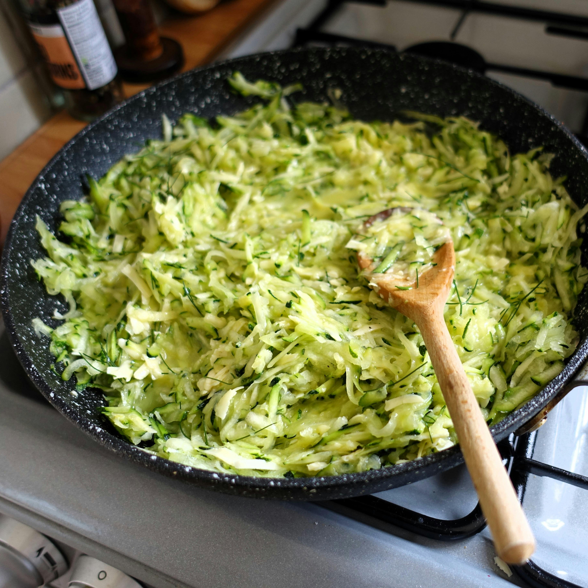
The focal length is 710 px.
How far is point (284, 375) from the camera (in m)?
0.363
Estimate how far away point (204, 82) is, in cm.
51.2
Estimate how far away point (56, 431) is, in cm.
36.6
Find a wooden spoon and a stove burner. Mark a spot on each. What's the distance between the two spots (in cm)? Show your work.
Wooden spoon: pixel (458, 397), depth ≈ 31.1 cm
Stove burner: pixel (450, 54), depth ≈ 54.7 cm
Gap across the image ≈ 23.1 cm
Depth gap = 54.7 − 31.1 = 23.6 cm
Distance = √(gap across the image² + depth gap²) = √(23.1² + 23.6²) = 33.0 cm
